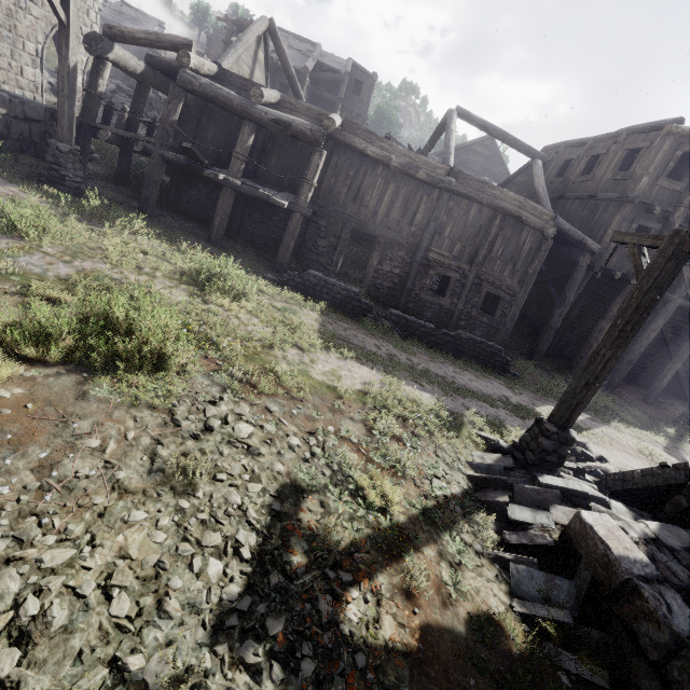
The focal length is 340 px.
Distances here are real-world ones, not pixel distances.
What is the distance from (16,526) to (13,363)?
221 centimetres

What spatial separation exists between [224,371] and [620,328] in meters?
6.42

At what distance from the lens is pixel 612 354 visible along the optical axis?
5.67m

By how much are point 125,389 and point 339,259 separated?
10884 mm

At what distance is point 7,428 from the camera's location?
11.0 ft

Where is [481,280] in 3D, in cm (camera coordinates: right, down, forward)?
(581, -273, 1469)

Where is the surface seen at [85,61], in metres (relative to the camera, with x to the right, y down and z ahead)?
(-13.11, -14.30, 17.44)

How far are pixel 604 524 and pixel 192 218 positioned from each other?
573 inches

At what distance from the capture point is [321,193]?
43.7 feet

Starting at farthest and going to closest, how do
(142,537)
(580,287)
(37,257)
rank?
(580,287), (37,257), (142,537)

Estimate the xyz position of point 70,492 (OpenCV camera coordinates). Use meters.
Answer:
(-2.47, 1.32, 3.11)

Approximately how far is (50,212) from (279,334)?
6.12 meters

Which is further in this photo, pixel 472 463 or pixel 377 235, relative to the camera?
pixel 377 235

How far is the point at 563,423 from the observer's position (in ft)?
20.4

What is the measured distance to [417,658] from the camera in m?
3.12

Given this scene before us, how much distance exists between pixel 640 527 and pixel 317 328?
690 centimetres

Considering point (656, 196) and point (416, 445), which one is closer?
point (416, 445)

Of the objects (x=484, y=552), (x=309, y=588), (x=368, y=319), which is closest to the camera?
(x=309, y=588)

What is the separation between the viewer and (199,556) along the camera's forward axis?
3.08 metres

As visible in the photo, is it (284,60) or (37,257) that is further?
(284,60)

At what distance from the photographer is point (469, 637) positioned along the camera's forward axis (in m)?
3.49

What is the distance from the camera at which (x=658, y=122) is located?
13.8 m

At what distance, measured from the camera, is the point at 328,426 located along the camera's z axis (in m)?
5.57
